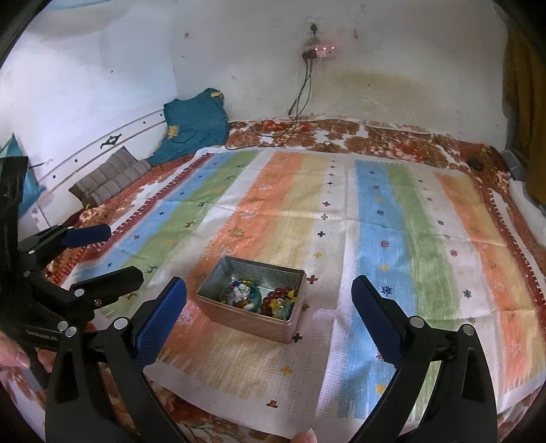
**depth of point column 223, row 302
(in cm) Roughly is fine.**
Point column 223, row 302 sits about 33 centimeters away.

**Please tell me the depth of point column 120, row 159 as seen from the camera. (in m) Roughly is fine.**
I'd say 0.80 meters.

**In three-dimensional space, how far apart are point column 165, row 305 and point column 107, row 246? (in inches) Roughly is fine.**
Just about 22 inches.

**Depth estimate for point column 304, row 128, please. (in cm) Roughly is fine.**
About 98 centimeters.

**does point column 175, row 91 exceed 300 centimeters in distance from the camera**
No.

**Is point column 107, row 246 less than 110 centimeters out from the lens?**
Yes.

